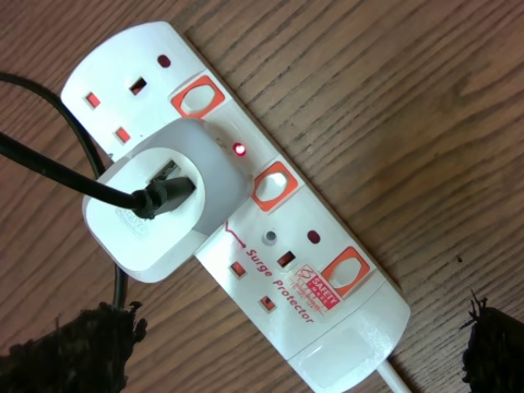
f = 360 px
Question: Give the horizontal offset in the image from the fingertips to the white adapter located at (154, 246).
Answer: Left 2.3 in.

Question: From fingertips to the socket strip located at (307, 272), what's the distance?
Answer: 3.0 in.

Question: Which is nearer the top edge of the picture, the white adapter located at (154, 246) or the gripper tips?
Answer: The white adapter located at (154, 246).

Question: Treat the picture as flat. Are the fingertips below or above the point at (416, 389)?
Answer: Above.

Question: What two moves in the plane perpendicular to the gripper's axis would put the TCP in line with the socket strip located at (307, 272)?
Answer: Right 0.1 in, down 1.3 in.

